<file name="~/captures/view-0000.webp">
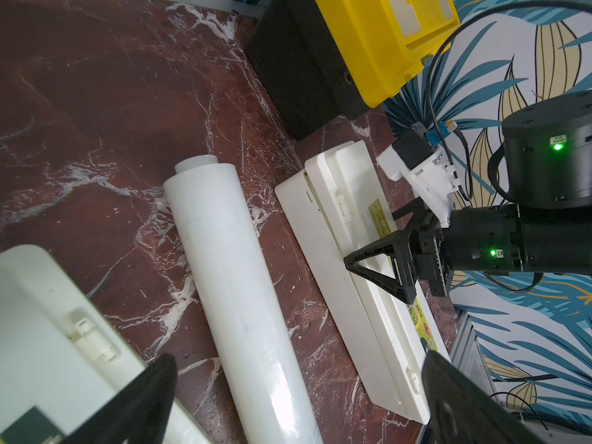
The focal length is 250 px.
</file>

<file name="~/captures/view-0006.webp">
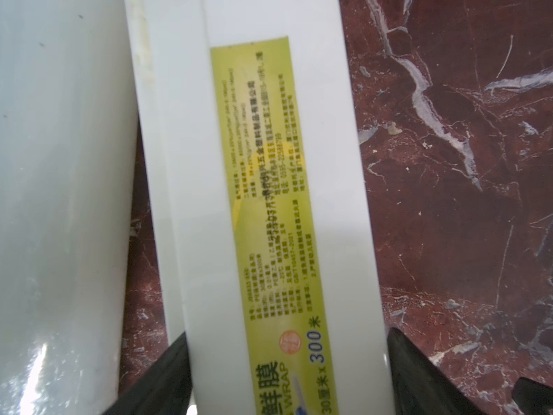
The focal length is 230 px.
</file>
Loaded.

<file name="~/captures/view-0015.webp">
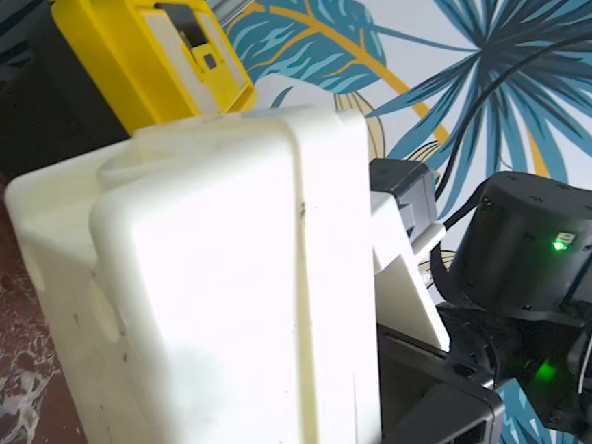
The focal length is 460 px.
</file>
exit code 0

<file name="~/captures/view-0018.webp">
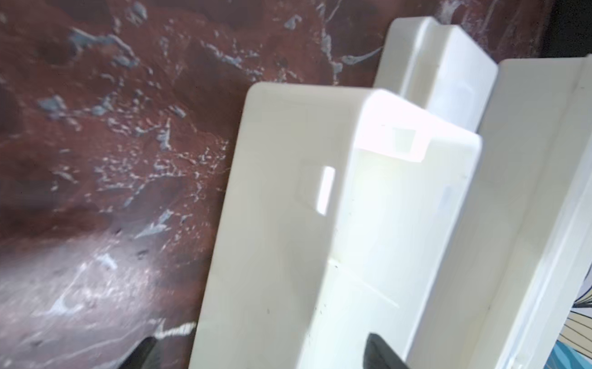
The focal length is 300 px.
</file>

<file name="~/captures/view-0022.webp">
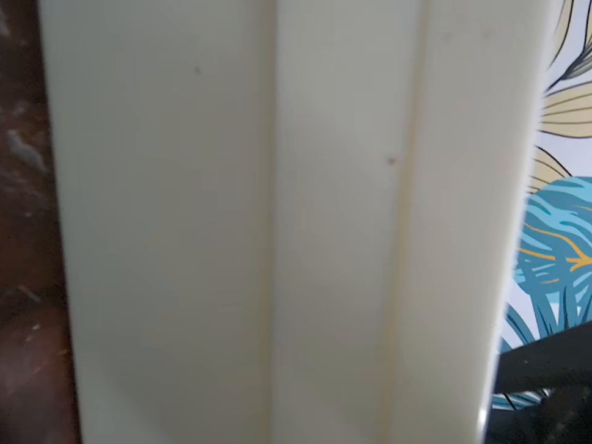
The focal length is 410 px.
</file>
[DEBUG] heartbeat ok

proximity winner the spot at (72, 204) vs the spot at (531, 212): the spot at (72, 204)
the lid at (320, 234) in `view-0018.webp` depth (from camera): 95 millimeters
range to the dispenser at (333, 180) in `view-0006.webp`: 78 millimeters
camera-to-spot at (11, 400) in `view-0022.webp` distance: 81 millimeters
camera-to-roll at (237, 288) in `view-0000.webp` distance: 218 millimeters
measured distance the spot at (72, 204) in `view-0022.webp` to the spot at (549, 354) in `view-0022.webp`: 143 millimeters
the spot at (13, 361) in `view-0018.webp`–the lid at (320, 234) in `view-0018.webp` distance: 119 millimeters
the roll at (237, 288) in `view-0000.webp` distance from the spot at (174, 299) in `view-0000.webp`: 70 millimeters
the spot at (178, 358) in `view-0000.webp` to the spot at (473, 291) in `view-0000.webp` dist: 714 millimeters
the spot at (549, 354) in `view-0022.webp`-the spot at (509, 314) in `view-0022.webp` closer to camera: the spot at (549, 354) in `view-0022.webp`
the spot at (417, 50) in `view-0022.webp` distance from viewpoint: 55 millimeters
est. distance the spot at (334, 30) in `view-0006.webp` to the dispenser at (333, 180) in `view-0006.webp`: 48 millimeters
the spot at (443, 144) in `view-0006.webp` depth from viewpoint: 172 millimeters
